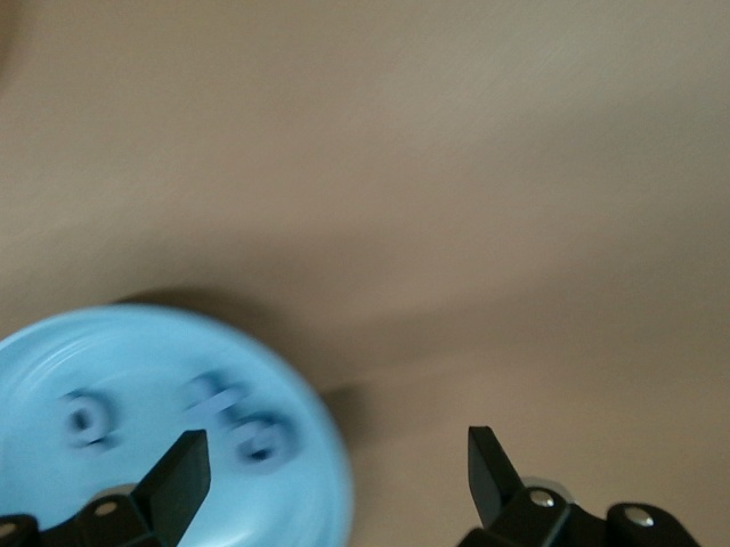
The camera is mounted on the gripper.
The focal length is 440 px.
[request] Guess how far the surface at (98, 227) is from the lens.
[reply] 21.2 cm.
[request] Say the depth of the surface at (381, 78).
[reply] 20.0 cm.
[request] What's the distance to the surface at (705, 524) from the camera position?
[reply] 25.6 cm.
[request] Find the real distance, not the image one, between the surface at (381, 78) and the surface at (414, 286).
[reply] 9.9 cm.
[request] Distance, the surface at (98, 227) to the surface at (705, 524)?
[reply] 37.0 cm.
